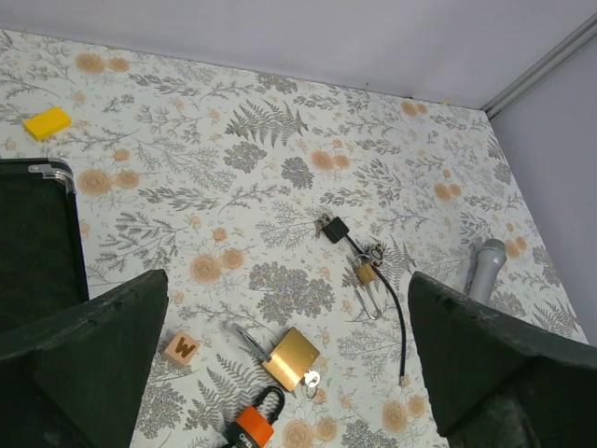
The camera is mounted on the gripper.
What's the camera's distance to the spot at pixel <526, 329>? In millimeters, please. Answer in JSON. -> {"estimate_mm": 93}
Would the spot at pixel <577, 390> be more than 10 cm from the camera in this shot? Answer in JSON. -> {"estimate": false}
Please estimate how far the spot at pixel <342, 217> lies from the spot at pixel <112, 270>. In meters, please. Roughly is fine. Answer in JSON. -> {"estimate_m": 0.35}
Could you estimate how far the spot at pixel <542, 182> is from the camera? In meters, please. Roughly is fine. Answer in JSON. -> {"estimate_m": 0.89}
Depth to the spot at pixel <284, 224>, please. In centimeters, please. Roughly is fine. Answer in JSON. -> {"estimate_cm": 61}
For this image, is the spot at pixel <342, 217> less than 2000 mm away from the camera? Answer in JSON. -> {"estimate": true}
